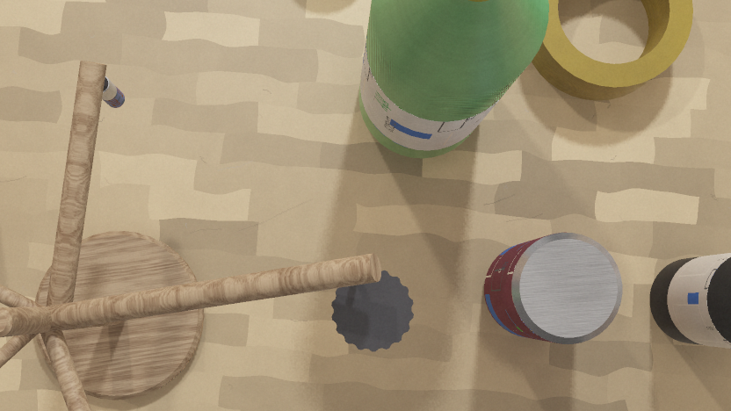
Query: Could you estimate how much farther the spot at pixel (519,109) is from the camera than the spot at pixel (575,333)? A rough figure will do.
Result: 5 inches.
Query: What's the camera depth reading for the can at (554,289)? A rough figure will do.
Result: Maybe 25 inches.
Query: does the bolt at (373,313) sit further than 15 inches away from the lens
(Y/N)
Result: Y.
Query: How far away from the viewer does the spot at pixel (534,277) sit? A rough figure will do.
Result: Approximately 25 inches.
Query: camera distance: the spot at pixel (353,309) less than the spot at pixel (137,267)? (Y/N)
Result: Y.
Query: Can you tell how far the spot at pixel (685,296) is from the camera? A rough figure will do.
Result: Roughly 27 inches from the viewpoint.
